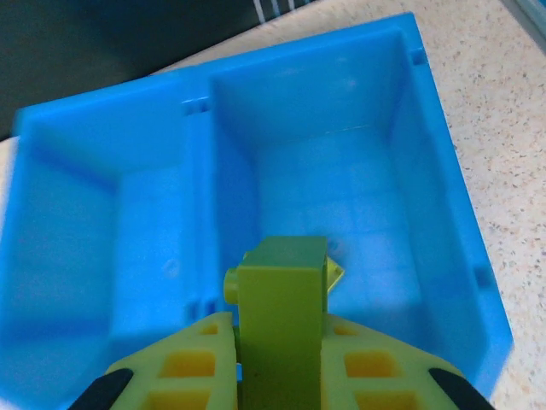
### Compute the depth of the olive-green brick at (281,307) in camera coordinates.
Looking through the camera, the olive-green brick at (281,307) is about 7.3 cm away.

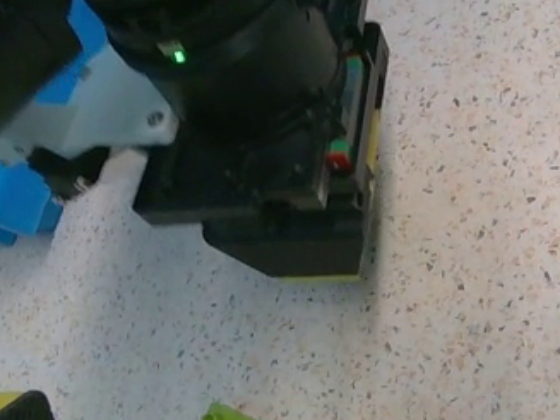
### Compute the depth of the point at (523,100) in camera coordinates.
Looking through the camera, the point at (523,100) is about 27.9 cm away.

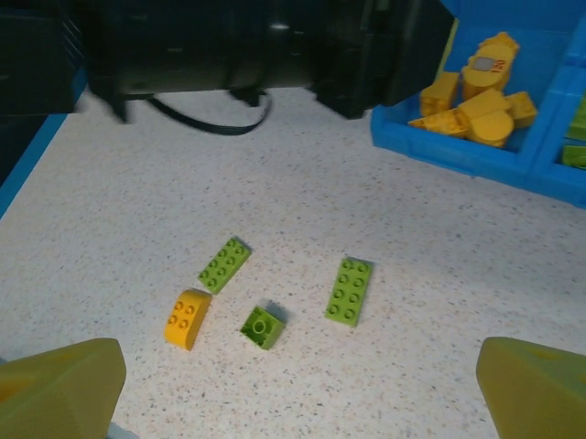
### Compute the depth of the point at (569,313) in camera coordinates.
Looking through the camera, the point at (569,313) is about 29.9 cm away.

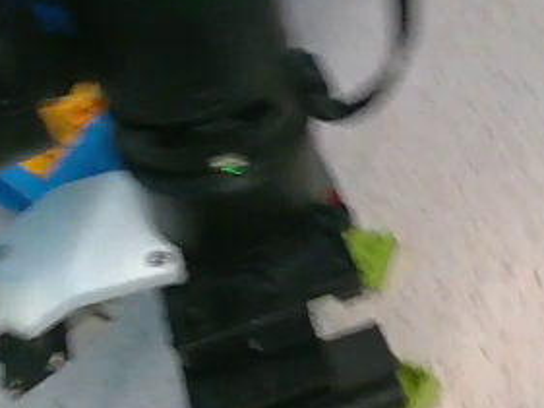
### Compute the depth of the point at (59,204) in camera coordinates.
Looking through the camera, the point at (59,204) is about 25.9 cm away.

